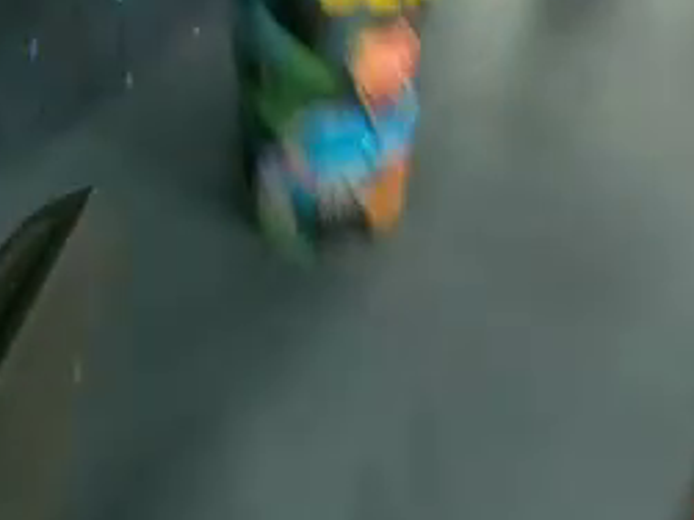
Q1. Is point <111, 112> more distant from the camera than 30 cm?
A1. Yes

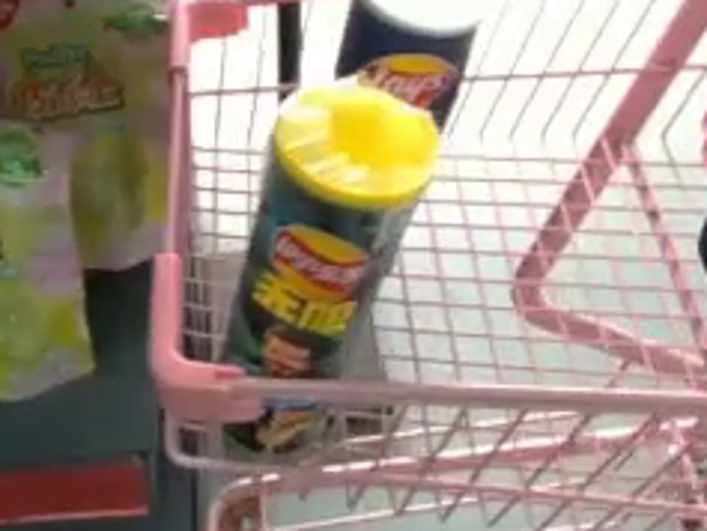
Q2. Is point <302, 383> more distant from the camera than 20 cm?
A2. Yes

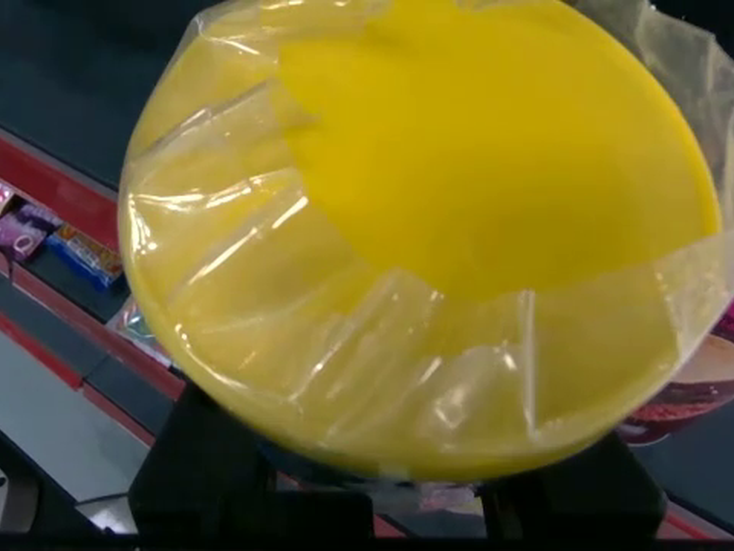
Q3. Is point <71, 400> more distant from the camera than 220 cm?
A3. No

